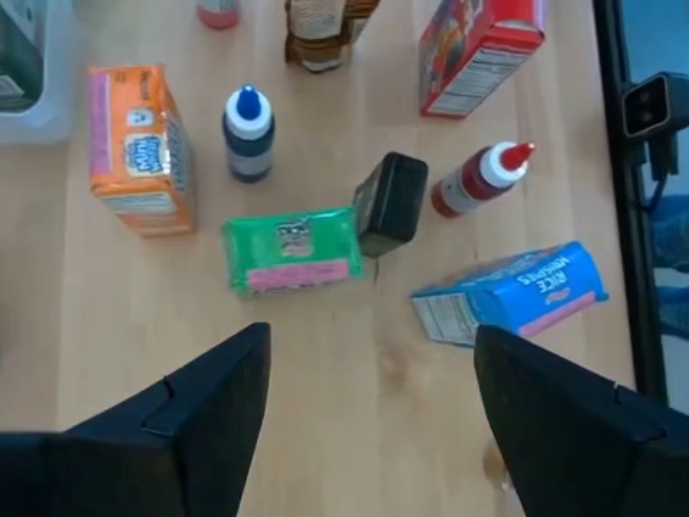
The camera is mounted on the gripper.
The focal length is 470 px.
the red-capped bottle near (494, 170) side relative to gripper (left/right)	right
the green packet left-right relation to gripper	left
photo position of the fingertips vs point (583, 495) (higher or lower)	higher
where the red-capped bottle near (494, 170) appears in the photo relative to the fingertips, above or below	above
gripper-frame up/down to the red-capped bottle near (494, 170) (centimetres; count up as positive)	0.9
